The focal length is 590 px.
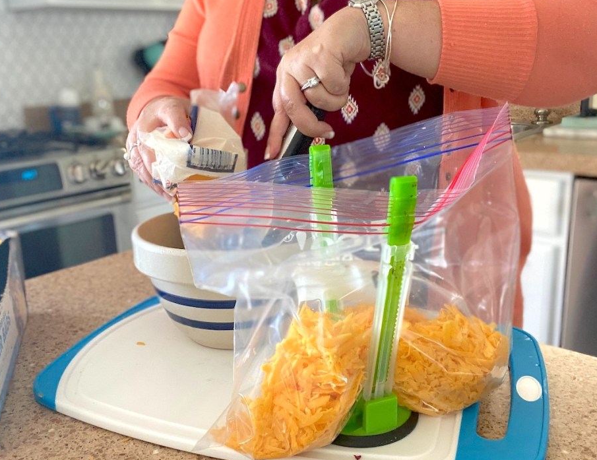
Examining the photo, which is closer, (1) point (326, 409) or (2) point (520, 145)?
(1) point (326, 409)

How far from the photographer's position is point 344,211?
447 millimetres

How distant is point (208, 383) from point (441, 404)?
0.22m

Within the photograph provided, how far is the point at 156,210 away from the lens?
7.63 ft

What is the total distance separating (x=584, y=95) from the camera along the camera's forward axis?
63 centimetres

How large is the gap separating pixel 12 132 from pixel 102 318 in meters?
1.80

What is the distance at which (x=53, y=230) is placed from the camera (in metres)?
1.97

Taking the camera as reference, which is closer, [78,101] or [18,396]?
[18,396]

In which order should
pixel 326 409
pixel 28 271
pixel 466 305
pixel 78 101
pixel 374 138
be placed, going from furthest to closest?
1. pixel 78 101
2. pixel 28 271
3. pixel 374 138
4. pixel 466 305
5. pixel 326 409

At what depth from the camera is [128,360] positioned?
62cm

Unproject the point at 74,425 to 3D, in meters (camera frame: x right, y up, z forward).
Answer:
(-0.20, -0.17, 0.52)

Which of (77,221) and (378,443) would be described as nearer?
(378,443)

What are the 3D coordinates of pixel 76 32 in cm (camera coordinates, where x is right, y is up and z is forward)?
(-92, 83, 245)

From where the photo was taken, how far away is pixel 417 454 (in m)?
0.45

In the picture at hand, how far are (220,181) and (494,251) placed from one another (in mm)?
249

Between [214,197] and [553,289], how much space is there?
4.50ft

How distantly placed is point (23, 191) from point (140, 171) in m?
1.42

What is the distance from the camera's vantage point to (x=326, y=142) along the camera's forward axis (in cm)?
79

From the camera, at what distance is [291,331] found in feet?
1.44

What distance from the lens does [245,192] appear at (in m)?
0.46

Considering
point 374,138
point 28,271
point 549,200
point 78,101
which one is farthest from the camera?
point 78,101

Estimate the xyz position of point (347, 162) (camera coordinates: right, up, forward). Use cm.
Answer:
(5, 7, 63)

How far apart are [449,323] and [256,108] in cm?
47
